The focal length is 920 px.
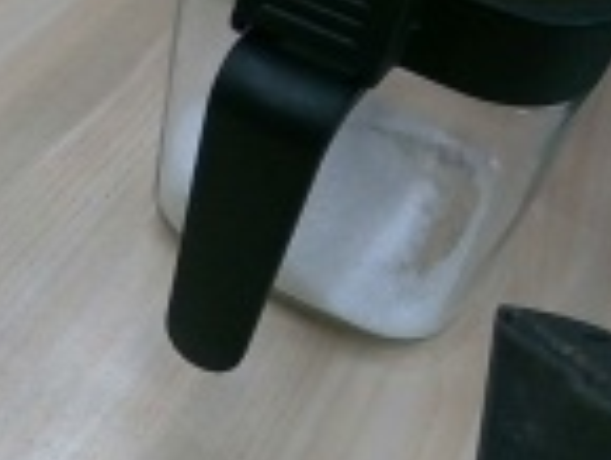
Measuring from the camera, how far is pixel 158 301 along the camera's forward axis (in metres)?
0.194

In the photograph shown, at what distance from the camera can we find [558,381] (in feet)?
0.301

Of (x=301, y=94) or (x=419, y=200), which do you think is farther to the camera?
(x=419, y=200)

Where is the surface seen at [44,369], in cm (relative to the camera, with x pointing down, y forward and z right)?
(2.8, 17.6, -5.2)

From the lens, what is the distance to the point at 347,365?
19.4 cm

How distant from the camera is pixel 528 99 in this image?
14.9 centimetres

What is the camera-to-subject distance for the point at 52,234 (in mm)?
200

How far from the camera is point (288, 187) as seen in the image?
13.7 centimetres

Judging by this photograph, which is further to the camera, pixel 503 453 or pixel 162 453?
pixel 162 453

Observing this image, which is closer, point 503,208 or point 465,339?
point 503,208

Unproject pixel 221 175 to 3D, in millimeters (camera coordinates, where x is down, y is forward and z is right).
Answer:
(-8, 140, -13)

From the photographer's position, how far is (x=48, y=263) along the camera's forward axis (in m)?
0.194

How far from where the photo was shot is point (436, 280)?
0.186 metres

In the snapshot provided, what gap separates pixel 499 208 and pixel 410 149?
2.3cm

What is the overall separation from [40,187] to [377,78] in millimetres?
104

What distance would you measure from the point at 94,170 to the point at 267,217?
0.088 metres

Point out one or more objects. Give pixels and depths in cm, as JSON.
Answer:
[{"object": "jar", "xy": [402, 192], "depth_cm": 17.1}]

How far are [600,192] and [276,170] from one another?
13.6cm
